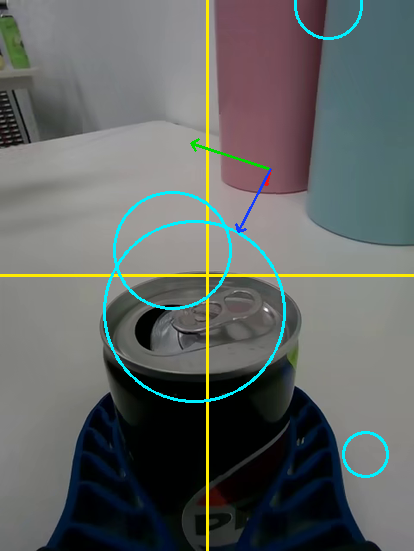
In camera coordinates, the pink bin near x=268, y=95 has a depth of 37.6cm.
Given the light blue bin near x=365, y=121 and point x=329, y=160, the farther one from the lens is point x=329, y=160.
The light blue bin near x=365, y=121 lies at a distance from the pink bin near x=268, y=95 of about 13.7cm.
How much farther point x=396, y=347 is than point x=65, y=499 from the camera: 6.4cm.
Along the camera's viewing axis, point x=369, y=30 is 24.9cm out.
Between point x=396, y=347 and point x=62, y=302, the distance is 25.2cm.
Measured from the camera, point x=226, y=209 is 41.4cm away.
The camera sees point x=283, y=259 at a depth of 31.7cm.
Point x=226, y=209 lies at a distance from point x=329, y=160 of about 13.3cm.
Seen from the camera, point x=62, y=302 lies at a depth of 28.0cm.
